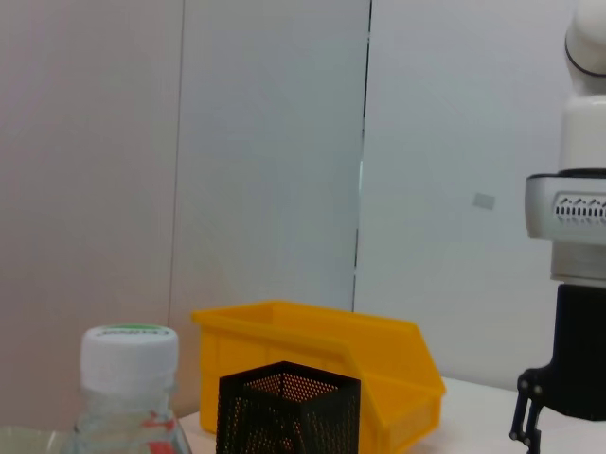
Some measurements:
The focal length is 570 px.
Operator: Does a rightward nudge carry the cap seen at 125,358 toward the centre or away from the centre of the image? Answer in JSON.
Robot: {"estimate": "toward the centre"}
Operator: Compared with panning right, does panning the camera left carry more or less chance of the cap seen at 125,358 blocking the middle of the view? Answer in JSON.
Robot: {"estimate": "more"}
